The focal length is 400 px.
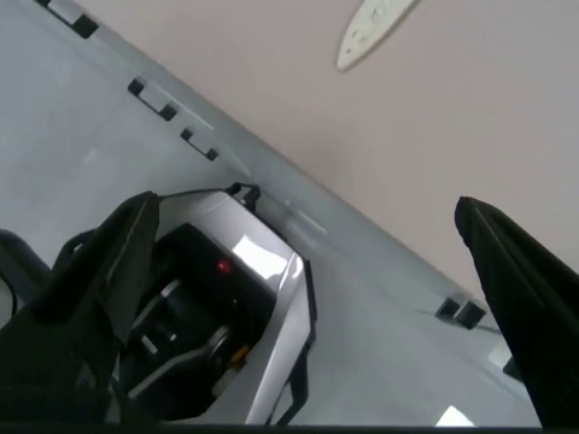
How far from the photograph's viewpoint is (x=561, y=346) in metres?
0.079

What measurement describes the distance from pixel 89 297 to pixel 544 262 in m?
0.102

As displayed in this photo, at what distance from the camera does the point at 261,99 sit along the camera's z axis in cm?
28.6

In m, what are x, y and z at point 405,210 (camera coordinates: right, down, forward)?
(0.077, -0.005, 0.263)

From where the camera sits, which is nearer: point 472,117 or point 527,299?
point 527,299

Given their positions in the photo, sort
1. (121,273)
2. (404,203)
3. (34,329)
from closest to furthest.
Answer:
(34,329) → (121,273) → (404,203)

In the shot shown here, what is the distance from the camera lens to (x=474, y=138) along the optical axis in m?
0.265

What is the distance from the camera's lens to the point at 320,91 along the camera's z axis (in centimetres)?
28.2

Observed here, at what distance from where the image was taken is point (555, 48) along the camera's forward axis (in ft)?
0.882

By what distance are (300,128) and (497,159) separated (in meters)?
0.133

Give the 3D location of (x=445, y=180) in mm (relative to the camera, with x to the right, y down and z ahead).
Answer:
(103, -25, 263)

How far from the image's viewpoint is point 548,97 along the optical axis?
0.264 meters

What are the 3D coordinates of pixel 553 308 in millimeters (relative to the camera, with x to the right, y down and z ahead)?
(54, 19, 82)

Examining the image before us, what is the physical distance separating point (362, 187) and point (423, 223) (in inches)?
1.84

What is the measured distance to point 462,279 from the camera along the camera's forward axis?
255 millimetres

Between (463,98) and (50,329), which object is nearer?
(50,329)

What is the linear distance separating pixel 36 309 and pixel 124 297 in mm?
23

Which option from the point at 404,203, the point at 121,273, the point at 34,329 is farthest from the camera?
the point at 404,203

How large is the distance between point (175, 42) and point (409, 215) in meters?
0.219

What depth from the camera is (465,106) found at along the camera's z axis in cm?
26.9

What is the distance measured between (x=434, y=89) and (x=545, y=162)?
8.6 cm

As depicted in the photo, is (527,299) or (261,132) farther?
(261,132)

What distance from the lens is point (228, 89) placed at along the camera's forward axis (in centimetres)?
29.1
